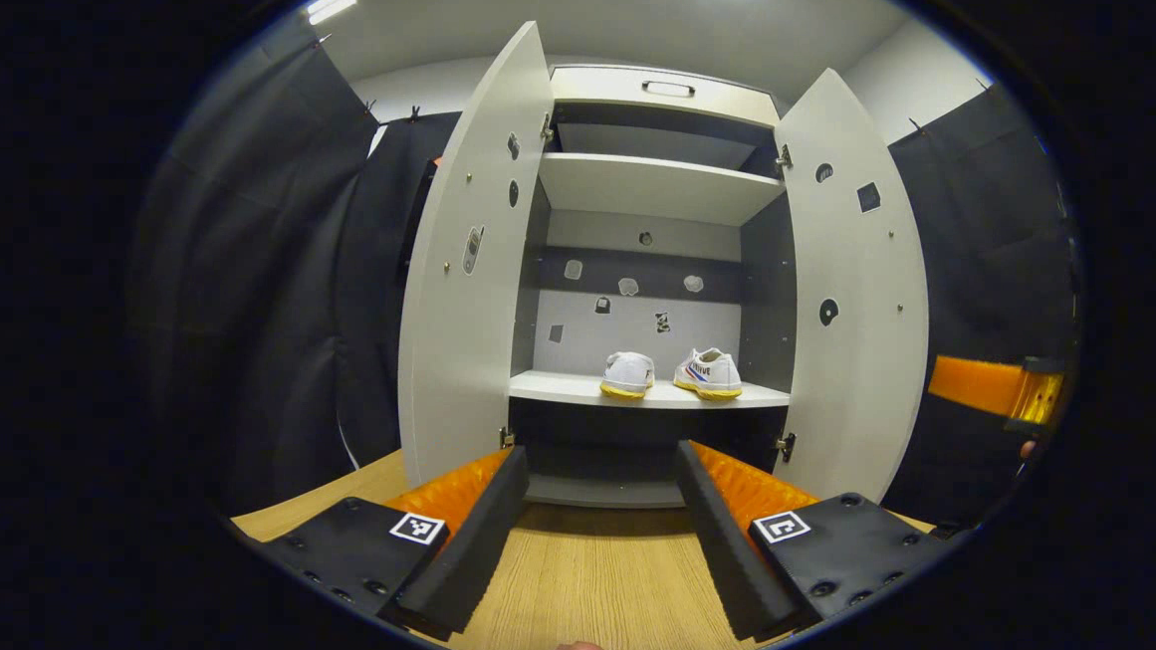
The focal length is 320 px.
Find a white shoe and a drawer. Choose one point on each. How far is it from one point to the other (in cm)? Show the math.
White shoe: at (630, 369), depth ≈ 43.3 cm
Drawer: at (582, 83), depth ≈ 51.0 cm
Offset across the image ≈ 62.7 cm
Depth offset = 51.0 - 43.3 = 7.7 cm
Distance = √(offset across the image² + depth offset²) = √(62.7² + 7.7²) = 63.2 cm
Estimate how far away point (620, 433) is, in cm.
75.3
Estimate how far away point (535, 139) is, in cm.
45.9
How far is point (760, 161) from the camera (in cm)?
57.6
